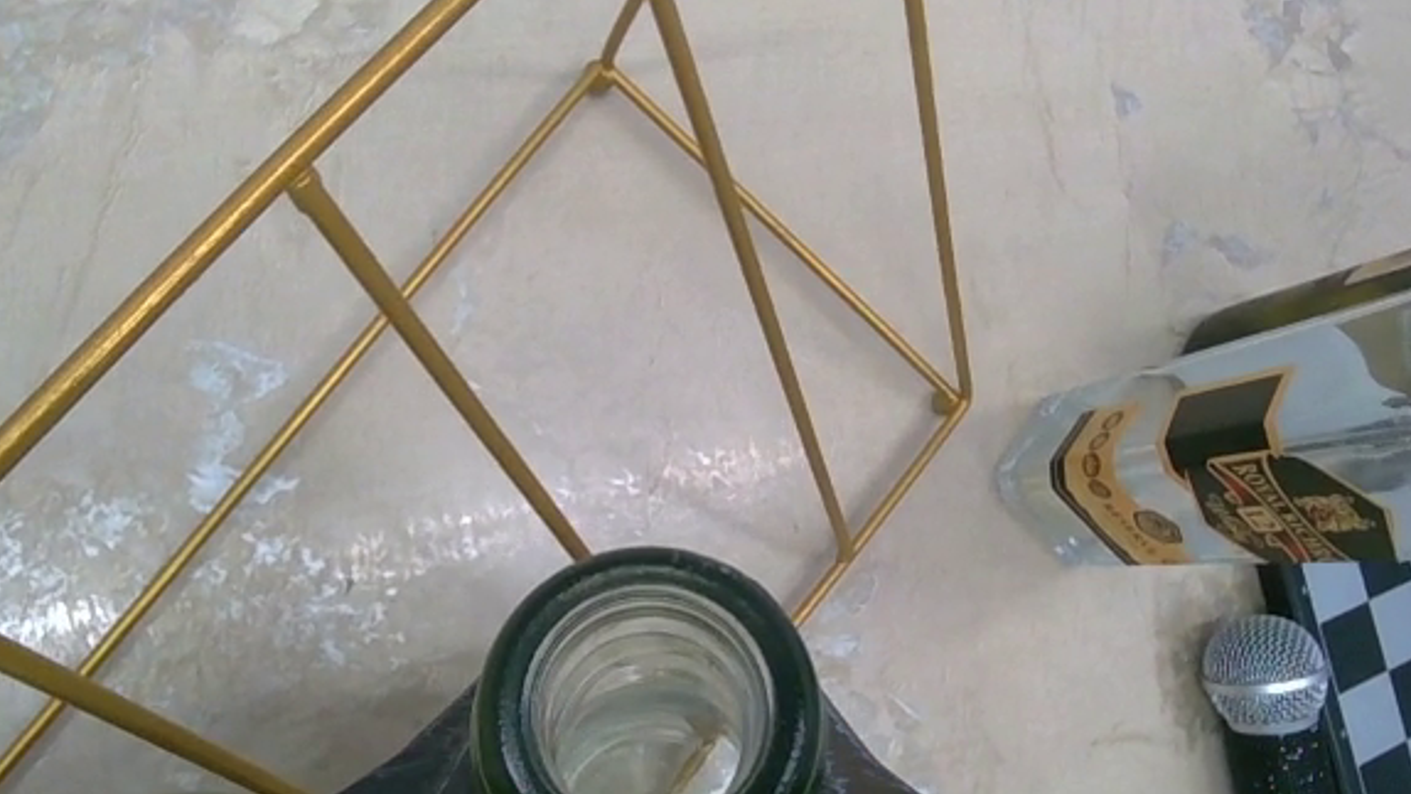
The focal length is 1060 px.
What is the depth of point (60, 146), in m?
0.34
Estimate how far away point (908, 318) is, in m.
0.45
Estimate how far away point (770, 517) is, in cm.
41.9
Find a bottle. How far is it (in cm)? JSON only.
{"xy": [1392, 431], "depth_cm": 28.6}
